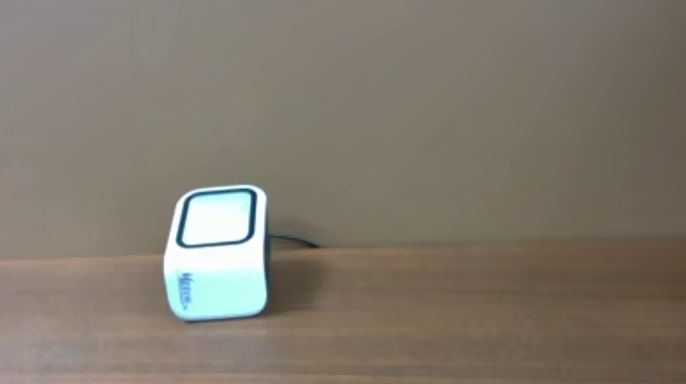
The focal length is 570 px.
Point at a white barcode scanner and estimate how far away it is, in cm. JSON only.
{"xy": [217, 251], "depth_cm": 50.7}
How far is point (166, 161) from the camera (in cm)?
61.9
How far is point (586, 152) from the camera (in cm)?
57.1
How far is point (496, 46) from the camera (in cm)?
53.6
